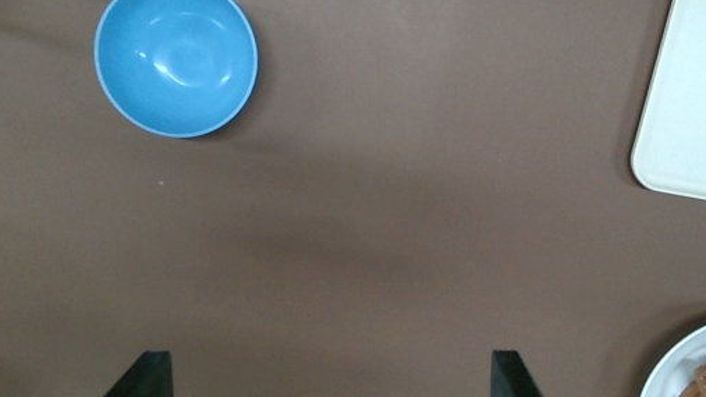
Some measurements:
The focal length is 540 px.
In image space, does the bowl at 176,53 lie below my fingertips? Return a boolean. false
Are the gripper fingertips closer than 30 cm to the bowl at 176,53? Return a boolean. false
